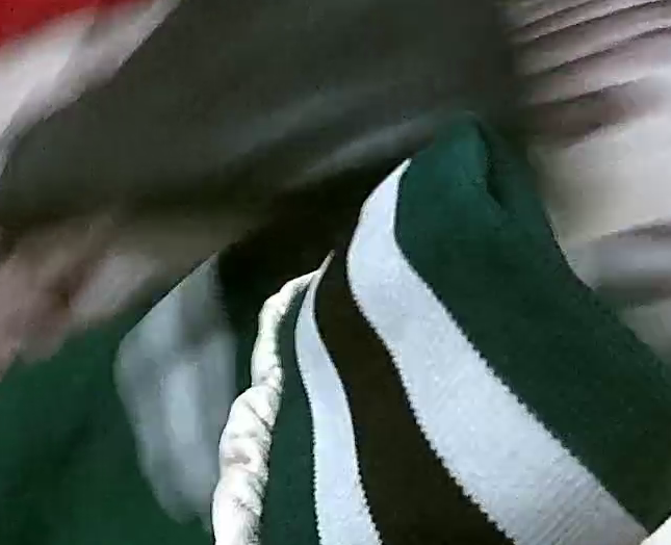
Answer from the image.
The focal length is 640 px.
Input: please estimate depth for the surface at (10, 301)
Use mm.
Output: 246 millimeters
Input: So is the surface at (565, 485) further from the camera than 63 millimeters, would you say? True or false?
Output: false
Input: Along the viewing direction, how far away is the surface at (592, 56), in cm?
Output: 25.7 centimeters
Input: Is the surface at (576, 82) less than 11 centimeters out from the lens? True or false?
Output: false
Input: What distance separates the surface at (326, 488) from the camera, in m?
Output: 0.064 meters
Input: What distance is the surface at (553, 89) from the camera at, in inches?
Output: 9.7 inches
